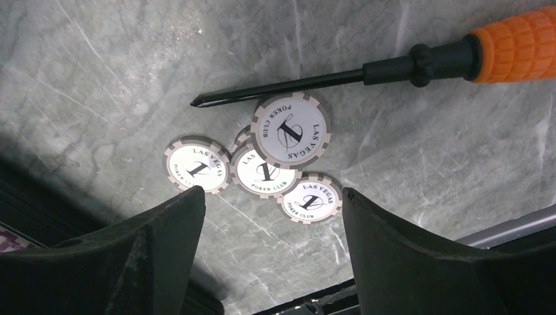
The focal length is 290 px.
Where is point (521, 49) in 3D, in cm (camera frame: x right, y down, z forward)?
(8.5, -3.8, 10.1)

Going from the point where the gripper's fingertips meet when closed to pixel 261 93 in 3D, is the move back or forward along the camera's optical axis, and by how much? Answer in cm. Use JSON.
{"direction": "back", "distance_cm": 1.8}

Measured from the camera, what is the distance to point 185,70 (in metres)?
0.132

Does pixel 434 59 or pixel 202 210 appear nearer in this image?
pixel 434 59

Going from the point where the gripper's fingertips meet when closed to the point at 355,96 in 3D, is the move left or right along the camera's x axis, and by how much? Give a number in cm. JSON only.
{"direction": "right", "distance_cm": 4.0}

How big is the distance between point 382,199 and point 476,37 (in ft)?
0.328

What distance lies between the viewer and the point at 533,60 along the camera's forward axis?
0.101 meters

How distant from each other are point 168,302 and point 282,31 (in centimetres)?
11.6

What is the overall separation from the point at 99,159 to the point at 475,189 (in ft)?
0.730

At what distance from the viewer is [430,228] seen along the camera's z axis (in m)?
0.189

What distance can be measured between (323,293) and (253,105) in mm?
178

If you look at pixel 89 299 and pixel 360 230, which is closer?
pixel 89 299

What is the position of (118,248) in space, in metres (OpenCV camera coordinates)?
(-0.042, 0.023, 0.072)

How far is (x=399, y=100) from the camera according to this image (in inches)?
5.41

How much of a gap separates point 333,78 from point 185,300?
7.60 inches

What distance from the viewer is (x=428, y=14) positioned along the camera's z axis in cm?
11.6

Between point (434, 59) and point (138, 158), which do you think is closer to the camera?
point (434, 59)

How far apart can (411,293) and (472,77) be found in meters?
0.090

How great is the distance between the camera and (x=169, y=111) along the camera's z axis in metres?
0.144

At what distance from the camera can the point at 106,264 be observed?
67 mm

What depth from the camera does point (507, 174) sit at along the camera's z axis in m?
0.162

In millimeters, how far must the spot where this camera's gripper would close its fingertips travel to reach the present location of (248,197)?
33

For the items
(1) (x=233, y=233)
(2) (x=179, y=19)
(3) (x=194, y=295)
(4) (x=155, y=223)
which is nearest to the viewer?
(4) (x=155, y=223)

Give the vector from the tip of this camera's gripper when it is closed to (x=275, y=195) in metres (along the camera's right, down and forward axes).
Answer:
(0.001, 0.004, 0.017)

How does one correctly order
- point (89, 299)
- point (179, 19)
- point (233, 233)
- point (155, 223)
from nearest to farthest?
1. point (89, 299)
2. point (155, 223)
3. point (179, 19)
4. point (233, 233)

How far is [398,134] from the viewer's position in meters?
0.149

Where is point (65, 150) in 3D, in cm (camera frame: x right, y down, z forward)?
(-12.4, -0.3, 16.0)
